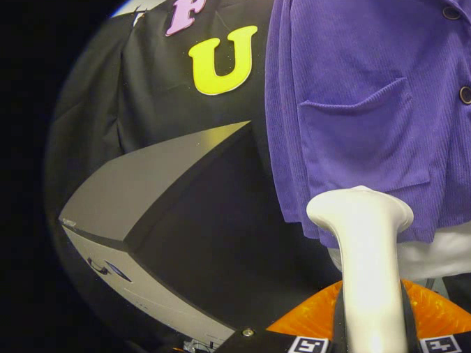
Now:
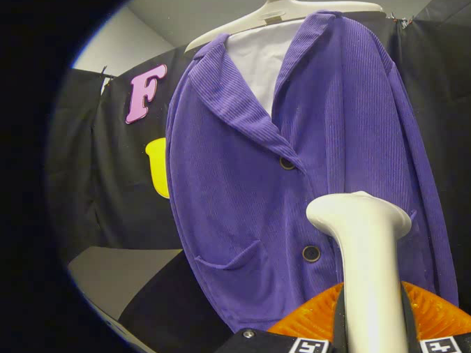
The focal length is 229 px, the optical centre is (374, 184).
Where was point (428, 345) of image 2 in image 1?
on the gripper
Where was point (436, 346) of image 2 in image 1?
on the gripper
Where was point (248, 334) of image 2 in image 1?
on the gripper
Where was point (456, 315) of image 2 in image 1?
on the gripper
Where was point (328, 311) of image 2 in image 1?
on the gripper
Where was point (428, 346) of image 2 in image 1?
on the gripper
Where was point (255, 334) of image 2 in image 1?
on the gripper
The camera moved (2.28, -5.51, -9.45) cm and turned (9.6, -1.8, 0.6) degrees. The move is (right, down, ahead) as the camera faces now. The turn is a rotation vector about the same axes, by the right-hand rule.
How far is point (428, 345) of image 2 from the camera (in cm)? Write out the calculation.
Same point in image 1: it moves with the camera, so can't triangulate
Estimated depth: about 6.0 cm
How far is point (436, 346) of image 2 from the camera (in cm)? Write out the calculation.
Same point in image 1: it moves with the camera, so can't triangulate
Estimated depth: about 5.9 cm
